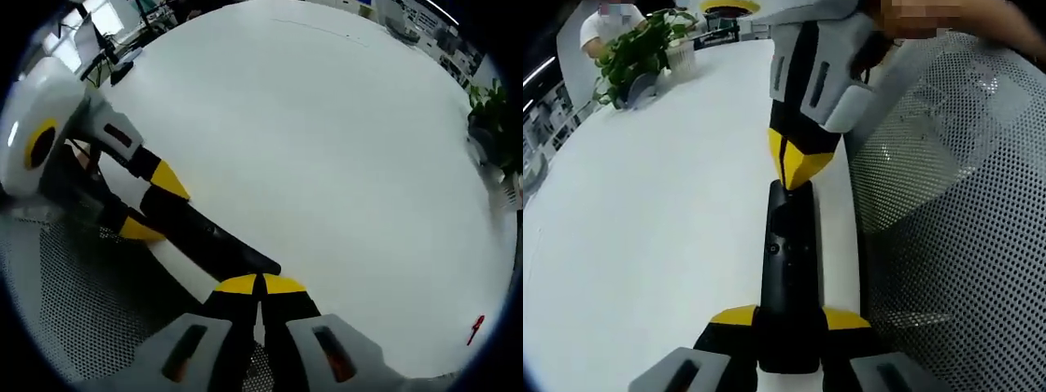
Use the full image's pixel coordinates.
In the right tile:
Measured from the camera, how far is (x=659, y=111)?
0.339 meters

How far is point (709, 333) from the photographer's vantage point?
6.9cm

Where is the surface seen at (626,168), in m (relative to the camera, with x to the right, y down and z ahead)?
(-0.240, -0.047, 0.226)

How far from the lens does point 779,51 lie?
0.112 metres

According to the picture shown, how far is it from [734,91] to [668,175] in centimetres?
24.6

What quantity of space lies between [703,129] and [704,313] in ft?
0.807

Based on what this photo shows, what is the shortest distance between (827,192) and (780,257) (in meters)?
0.081

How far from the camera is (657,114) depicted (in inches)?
12.98

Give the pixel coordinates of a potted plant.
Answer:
(640, 49)

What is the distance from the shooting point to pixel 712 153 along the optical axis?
226mm

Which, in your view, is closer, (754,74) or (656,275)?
(656,275)

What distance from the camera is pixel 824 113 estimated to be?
3.84 inches

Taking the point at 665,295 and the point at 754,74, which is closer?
the point at 665,295

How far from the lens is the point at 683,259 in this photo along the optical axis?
14.4 cm

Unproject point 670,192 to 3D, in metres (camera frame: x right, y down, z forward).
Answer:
(-0.124, -0.005, 0.190)

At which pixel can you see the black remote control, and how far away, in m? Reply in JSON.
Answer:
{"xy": [788, 278], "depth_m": 0.121}

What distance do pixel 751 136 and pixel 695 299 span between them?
0.645 feet

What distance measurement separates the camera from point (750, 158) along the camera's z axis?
8.56 inches

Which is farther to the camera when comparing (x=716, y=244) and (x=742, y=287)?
(x=716, y=244)
